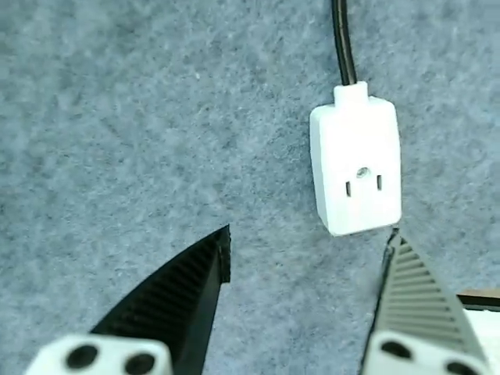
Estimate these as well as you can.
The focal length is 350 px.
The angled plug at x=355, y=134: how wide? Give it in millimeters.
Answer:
32mm
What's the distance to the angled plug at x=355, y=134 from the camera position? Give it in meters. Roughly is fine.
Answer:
0.13m
